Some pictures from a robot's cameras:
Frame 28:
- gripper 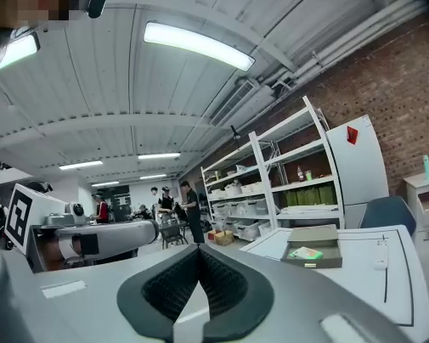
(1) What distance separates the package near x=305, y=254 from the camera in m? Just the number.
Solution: 0.44
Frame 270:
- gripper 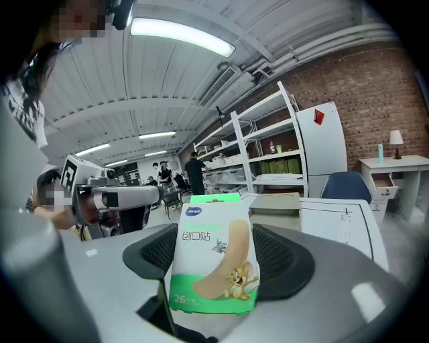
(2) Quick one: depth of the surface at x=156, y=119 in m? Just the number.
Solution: 2.66
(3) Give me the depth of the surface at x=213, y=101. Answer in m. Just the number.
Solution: 2.16
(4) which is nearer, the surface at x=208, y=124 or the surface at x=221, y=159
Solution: surface at x=221, y=159
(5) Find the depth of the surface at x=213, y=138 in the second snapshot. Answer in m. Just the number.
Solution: 2.93
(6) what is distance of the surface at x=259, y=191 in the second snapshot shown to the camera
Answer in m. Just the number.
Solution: 2.26
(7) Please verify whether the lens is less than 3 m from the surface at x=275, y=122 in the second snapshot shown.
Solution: Yes
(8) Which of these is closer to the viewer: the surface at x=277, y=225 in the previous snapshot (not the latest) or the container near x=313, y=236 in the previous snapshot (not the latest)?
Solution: container near x=313, y=236 in the previous snapshot (not the latest)
